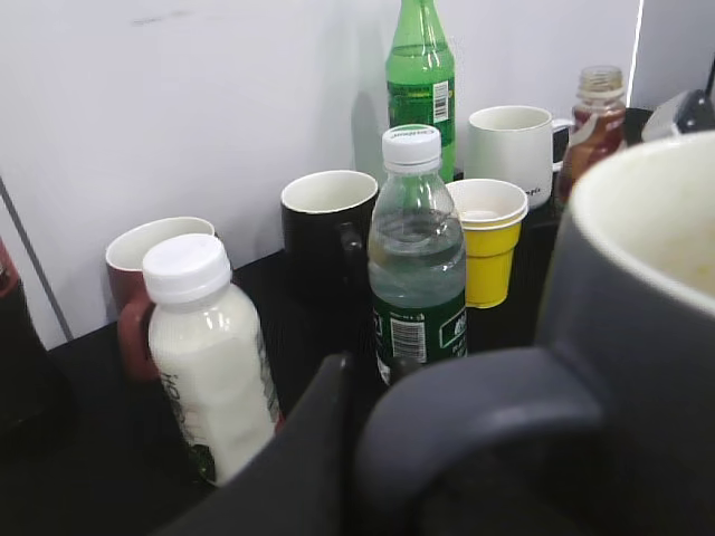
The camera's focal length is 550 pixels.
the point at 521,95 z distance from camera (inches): 27.1
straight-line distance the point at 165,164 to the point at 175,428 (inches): 8.6
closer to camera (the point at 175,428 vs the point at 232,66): point at 175,428
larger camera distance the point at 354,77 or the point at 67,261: point at 354,77
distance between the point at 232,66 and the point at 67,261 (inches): 8.2
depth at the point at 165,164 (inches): 18.0
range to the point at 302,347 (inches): 16.0
